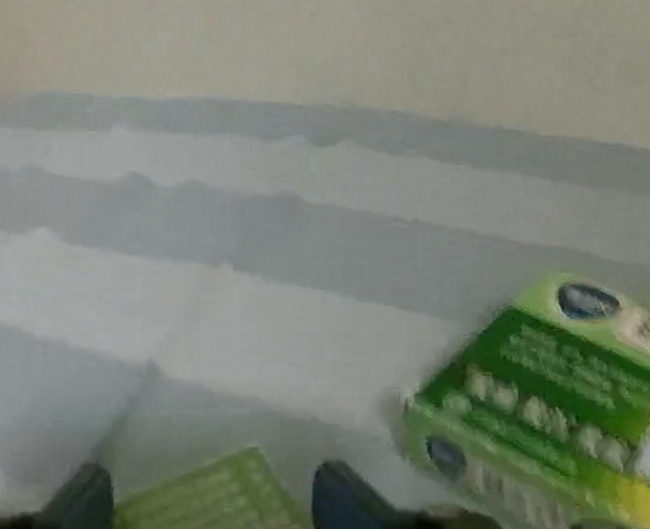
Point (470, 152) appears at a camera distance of 36.6 centimeters.
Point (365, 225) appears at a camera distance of 31.1 centimeters.
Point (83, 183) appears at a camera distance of 36.9 centimeters.
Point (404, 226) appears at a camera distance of 30.9 centimeters.
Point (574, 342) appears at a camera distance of 19.7 centimeters.
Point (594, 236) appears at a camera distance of 29.2 centimeters.
